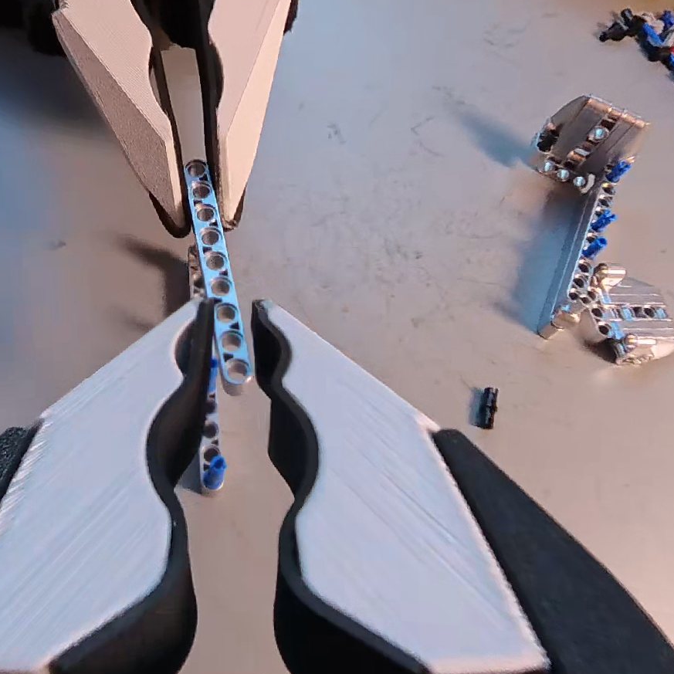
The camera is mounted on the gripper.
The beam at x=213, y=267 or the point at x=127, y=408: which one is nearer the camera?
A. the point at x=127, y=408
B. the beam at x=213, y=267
A.
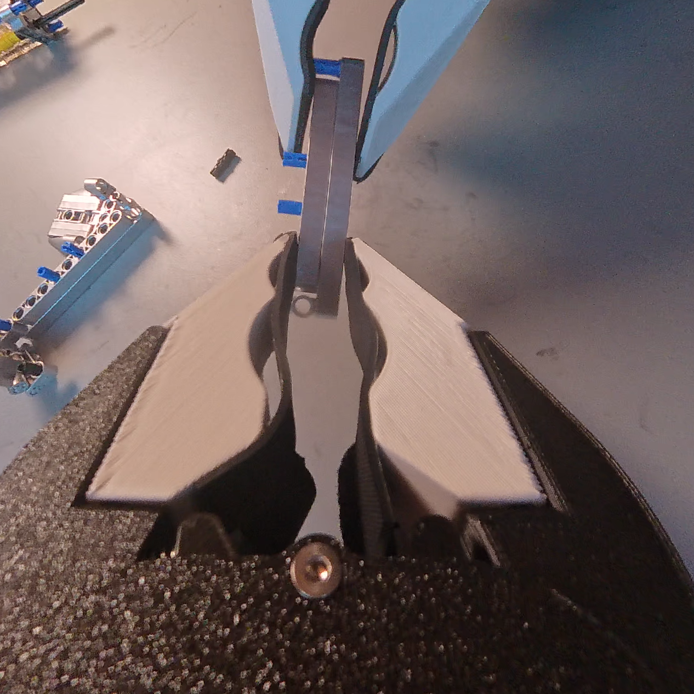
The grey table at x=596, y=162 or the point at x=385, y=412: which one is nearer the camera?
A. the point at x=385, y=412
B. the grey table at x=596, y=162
A.
